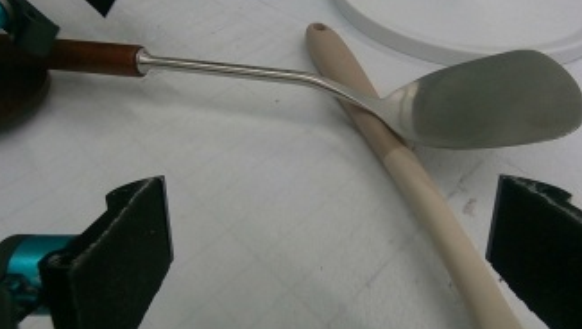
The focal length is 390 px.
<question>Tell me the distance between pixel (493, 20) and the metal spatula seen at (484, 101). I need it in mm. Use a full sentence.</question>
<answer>The segment joining pixel (493, 20) and the metal spatula seen at (484, 101) has a length of 128mm.</answer>
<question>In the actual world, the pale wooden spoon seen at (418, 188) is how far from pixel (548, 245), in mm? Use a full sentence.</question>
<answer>The vector from the pale wooden spoon seen at (418, 188) to pixel (548, 245) has a length of 91mm.</answer>
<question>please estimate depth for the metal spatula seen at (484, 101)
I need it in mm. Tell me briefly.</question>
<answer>The depth of the metal spatula seen at (484, 101) is 175mm.</answer>
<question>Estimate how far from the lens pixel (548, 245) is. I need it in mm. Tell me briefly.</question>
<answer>From the lens, pixel (548, 245) is about 78mm away.</answer>
